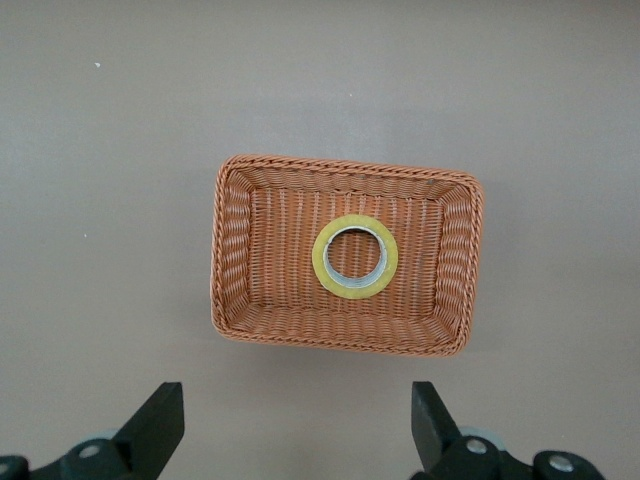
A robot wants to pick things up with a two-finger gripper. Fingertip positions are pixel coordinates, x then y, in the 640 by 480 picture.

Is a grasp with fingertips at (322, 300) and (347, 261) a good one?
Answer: Yes

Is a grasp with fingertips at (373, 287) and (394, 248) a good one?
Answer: No

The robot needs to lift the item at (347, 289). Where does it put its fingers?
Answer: [[310, 274], [337, 261]]

